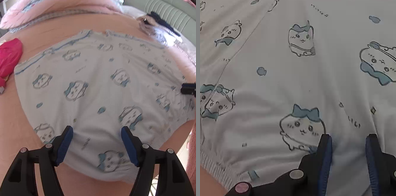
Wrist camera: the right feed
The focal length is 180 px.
Operator: whether the pyjama shorts at (327, 53) is farther from the viewer than point (304, 13)
(a) No
(b) Yes
Robot: (a) No
Operator: How much distance separates the camera from point (228, 137)?
(a) 77 mm
(b) 144 mm
Robot: (b) 144 mm
Operator: Tell me how far into the scene point (337, 133) sits, measured from the camera.
(a) 260 mm
(b) 119 mm
Robot: (b) 119 mm
